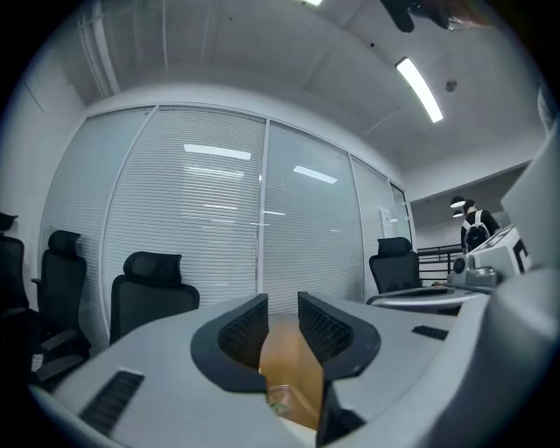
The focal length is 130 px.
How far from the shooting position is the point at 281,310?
2.659 ft

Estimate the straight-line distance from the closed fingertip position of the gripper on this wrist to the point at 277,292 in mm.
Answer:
823

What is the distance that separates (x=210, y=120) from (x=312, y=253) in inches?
54.19

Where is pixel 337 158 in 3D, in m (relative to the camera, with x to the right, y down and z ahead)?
(0.639, -0.756, 1.341)

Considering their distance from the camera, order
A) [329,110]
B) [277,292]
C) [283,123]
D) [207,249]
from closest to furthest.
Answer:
[207,249], [277,292], [283,123], [329,110]

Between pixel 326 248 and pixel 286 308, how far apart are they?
1.824 ft

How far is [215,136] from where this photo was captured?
848 mm

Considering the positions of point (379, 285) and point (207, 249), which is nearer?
point (207, 249)

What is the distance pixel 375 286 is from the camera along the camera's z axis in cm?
122.6

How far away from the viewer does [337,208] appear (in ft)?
3.867

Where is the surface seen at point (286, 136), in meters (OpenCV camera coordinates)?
(0.054, -0.851, 1.118)

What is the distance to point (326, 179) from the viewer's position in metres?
1.196

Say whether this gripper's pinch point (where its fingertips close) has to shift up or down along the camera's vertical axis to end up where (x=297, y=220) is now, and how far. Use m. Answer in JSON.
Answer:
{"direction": "up", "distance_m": 0.087}

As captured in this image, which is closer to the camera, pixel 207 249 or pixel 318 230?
pixel 207 249

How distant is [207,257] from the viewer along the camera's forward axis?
704 mm

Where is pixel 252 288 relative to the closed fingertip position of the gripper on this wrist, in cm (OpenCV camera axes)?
(-18.6, 34.2, 66.5)

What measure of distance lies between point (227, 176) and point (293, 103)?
4.326 feet

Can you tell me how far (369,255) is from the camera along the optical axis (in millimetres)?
1257

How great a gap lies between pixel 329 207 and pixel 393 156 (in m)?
2.692

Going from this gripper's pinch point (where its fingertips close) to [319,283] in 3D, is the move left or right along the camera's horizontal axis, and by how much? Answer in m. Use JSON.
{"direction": "right", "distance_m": 0.298}

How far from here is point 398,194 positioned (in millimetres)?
2057

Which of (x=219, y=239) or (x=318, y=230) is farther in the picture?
(x=318, y=230)

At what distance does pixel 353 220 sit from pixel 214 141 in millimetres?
1430

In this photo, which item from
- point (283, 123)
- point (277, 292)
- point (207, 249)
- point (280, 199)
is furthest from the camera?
point (283, 123)

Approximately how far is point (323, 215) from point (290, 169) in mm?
478

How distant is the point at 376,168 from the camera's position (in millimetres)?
1674

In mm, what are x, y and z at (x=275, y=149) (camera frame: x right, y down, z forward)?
(-48, -650, 1033)
